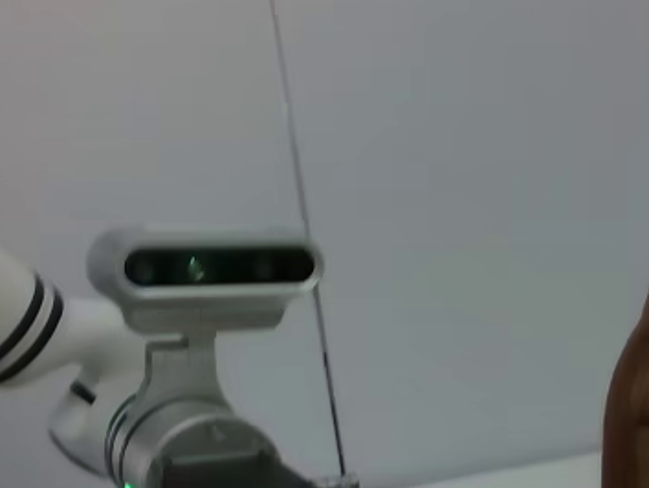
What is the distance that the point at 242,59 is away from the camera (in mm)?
841

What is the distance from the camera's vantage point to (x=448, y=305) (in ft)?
2.880

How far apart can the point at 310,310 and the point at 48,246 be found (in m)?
0.199

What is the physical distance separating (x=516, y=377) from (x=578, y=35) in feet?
0.902

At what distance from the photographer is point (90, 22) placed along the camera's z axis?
0.827 m

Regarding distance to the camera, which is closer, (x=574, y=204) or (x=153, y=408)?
(x=153, y=408)

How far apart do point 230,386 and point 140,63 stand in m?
0.250

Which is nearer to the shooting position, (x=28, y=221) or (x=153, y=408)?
(x=153, y=408)

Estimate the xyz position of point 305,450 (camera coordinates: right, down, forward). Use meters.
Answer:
(-0.016, 0.163, 0.874)

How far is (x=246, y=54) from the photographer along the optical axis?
841 millimetres

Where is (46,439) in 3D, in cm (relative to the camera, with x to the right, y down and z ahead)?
(-20.3, 14.4, 82.9)

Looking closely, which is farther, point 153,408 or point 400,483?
point 400,483

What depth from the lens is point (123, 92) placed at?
0.834 metres

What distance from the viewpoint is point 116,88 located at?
83.3cm

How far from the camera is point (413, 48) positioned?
85.6cm

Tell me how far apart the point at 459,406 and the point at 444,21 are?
0.995 feet

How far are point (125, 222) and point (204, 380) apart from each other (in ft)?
1.068

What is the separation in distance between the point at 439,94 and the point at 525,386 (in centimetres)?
24.5

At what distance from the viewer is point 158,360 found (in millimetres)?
537

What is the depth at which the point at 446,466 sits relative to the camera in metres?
0.890

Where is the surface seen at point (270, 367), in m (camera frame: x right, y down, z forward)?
(-0.042, 0.097, 0.865)
